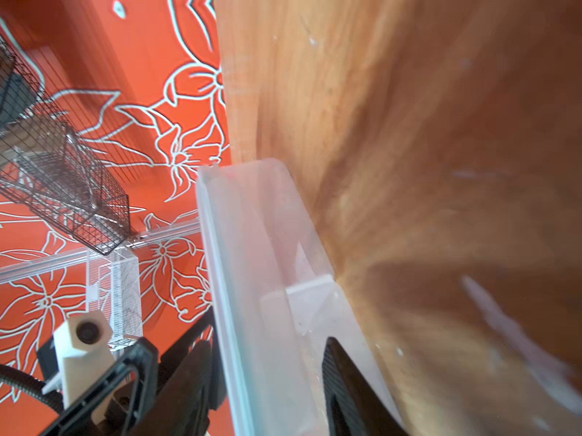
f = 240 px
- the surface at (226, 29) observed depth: 11.3 in
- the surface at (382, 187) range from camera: 3.4 in
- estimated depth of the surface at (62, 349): 6.8 in
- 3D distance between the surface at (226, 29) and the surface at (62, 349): 13.5 in
